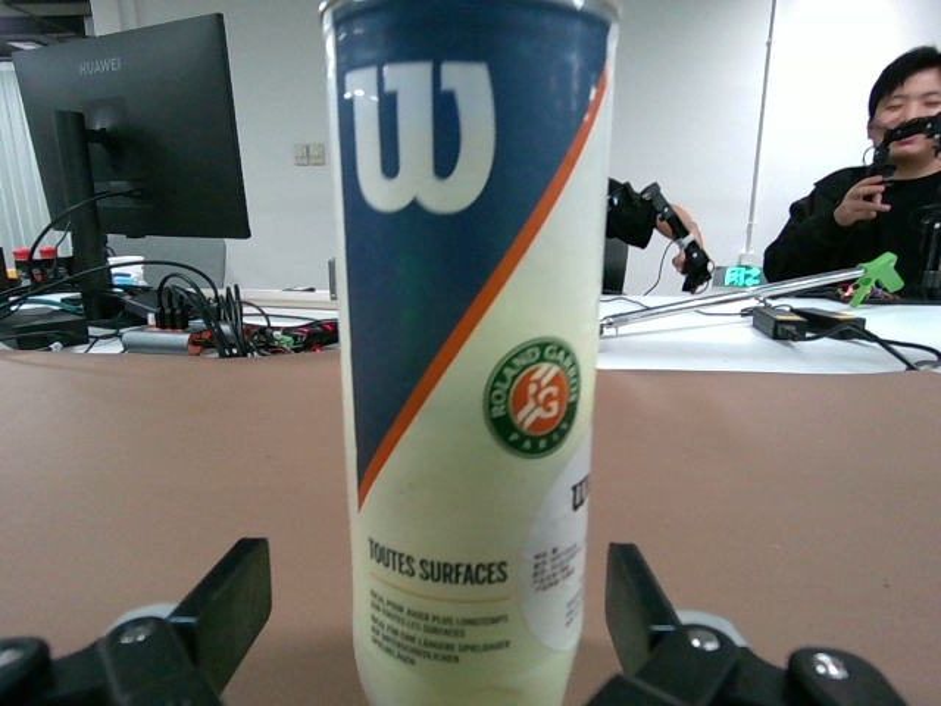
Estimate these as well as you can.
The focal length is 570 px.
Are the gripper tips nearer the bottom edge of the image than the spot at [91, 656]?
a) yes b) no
b) no
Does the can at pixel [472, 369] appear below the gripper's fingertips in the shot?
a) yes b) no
b) no
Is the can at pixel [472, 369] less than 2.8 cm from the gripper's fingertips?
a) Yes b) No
b) No
